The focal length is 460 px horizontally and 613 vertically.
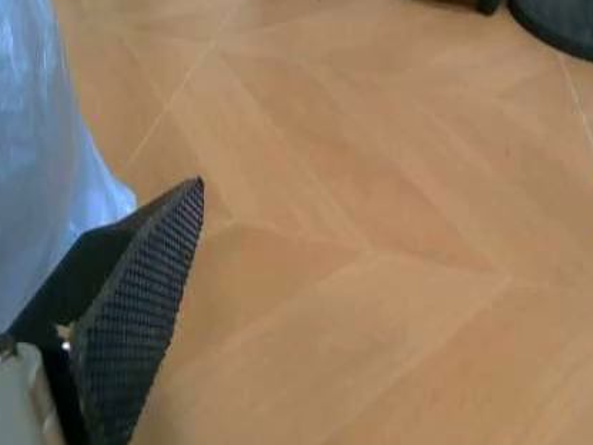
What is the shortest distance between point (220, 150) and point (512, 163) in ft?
1.701

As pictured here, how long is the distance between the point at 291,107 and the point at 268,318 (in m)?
0.380

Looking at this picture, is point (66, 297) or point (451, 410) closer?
point (66, 297)

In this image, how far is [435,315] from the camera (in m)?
0.600

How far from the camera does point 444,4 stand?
119.2 centimetres

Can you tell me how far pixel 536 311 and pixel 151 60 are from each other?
0.806 metres

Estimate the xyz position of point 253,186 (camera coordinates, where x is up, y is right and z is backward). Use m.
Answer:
(0.045, -0.067, -0.749)

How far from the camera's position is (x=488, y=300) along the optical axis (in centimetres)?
61.4

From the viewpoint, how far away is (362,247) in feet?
2.202

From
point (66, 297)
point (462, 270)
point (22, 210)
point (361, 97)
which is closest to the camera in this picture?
point (66, 297)

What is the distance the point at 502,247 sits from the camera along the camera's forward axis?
671mm

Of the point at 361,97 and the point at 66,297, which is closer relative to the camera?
the point at 66,297

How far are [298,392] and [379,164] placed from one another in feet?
1.177

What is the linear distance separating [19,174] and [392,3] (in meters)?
1.151

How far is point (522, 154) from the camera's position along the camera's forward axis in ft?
2.643

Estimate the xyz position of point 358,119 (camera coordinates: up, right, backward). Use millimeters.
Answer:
(148, 120, -863)

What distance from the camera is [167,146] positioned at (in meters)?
0.808

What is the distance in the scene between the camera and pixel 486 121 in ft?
2.843

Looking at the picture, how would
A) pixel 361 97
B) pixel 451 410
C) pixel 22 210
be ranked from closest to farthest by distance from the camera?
pixel 22 210 < pixel 451 410 < pixel 361 97

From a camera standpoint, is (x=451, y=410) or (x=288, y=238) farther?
(x=288, y=238)

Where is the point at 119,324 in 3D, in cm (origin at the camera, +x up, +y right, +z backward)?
(-1.2, -2.8, -7.7)

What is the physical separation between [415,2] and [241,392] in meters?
0.958

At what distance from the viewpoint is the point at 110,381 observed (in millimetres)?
76
